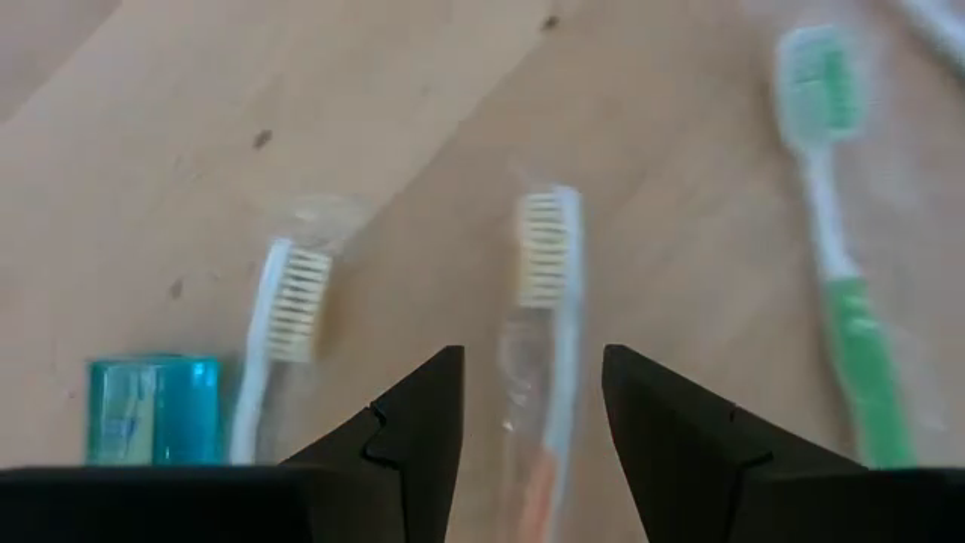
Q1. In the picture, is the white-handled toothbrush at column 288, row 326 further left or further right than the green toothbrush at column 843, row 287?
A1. left

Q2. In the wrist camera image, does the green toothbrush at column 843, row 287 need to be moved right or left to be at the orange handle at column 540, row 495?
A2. left

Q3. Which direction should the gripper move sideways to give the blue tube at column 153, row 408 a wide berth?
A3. right

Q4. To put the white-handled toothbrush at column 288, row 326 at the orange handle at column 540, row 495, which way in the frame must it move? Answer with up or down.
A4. down

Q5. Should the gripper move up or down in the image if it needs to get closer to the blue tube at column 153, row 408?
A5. down

